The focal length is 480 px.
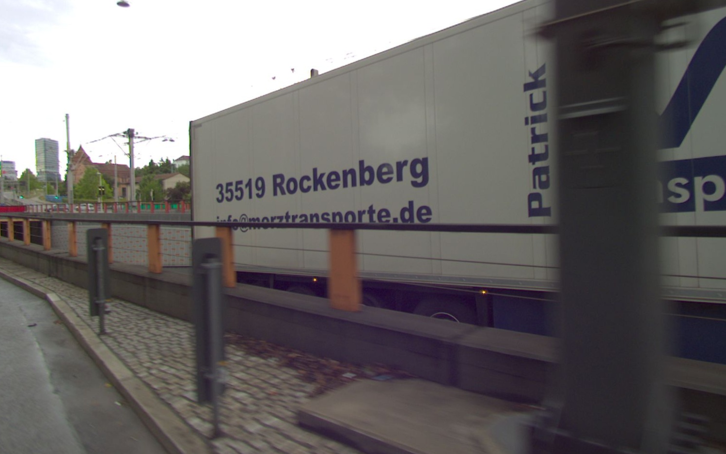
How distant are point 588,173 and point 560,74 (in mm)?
484

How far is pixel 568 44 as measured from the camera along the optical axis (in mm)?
2351

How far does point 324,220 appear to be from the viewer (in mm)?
4382

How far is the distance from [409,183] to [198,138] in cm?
511

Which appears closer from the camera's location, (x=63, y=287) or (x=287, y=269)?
(x=287, y=269)

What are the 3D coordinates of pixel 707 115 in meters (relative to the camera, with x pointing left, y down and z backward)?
(-2.70, -0.85, -3.93)

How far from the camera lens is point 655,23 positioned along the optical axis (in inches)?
73.2

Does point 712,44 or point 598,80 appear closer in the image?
point 598,80

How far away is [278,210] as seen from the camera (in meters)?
7.55

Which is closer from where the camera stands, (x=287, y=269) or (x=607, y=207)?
(x=607, y=207)

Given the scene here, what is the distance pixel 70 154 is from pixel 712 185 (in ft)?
210

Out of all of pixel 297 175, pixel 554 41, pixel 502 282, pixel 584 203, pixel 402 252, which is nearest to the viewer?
pixel 554 41

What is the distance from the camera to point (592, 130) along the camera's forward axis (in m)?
2.09

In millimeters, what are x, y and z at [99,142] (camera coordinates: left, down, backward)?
(23809, -7363, -42190)

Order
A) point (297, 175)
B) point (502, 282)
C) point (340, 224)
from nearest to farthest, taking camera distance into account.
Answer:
1. point (340, 224)
2. point (502, 282)
3. point (297, 175)

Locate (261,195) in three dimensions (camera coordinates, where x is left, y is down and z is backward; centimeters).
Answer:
(167, -50, -783)

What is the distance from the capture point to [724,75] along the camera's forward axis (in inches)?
153

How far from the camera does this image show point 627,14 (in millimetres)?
1954

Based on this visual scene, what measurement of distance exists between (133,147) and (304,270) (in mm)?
40372

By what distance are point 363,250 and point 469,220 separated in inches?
44.5

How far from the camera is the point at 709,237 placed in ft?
13.1

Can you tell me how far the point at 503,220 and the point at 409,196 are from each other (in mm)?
2619

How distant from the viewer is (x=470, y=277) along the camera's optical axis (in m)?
5.37
